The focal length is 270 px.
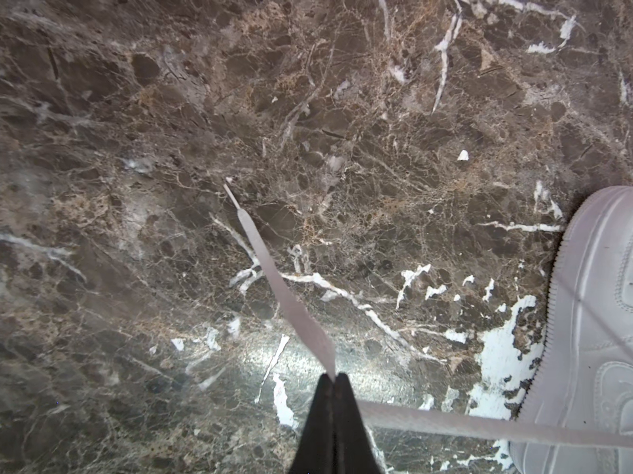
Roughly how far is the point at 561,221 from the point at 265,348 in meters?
0.29

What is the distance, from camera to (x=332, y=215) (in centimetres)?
20.6

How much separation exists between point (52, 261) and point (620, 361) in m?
0.41

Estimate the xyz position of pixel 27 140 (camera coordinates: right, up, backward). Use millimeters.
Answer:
(-175, 55, -171)

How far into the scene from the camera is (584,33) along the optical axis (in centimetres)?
22.3

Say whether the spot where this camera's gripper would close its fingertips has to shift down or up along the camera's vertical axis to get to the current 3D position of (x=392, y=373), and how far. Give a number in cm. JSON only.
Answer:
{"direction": "down", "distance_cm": 6.1}

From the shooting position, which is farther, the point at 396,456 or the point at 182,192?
the point at 396,456

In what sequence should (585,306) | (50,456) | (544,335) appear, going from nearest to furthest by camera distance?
1. (50,456)
2. (585,306)
3. (544,335)

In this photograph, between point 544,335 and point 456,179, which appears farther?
point 544,335

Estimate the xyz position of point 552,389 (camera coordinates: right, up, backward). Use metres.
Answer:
(0.221, -0.134, -0.237)

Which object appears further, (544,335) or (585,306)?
(544,335)

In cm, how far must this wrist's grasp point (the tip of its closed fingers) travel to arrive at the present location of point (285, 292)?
11.4

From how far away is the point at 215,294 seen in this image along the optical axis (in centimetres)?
19.9

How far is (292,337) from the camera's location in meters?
0.21

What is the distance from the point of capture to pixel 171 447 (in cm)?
20.7

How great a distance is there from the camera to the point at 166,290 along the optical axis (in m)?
0.19

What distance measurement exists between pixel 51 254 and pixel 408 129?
10.27 inches

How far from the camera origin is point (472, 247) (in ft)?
0.75

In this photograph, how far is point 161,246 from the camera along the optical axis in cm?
18.9

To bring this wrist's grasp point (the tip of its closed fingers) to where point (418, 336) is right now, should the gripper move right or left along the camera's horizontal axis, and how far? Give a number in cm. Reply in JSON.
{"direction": "right", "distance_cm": 8.6}

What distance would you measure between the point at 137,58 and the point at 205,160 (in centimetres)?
6.9

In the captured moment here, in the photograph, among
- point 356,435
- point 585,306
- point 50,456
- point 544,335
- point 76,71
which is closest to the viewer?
point 356,435

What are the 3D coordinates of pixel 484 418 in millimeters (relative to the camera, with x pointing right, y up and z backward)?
(167, -168, -253)

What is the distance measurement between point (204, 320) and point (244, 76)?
165 millimetres

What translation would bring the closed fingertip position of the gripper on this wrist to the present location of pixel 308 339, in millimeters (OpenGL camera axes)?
(-11, -26, -119)

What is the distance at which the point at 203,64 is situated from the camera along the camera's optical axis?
180 mm

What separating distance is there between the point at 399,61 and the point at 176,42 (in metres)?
0.16
